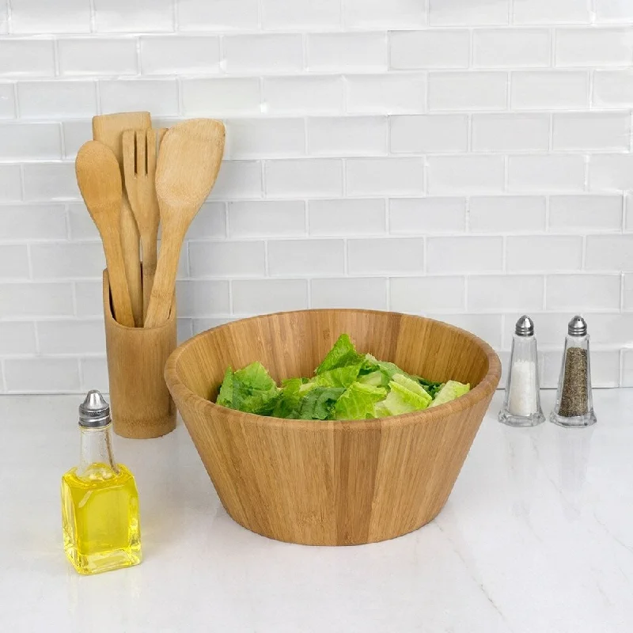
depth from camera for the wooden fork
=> 4.9 feet
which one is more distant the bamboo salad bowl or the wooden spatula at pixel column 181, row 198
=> the wooden spatula
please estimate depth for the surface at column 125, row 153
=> 4.9 feet
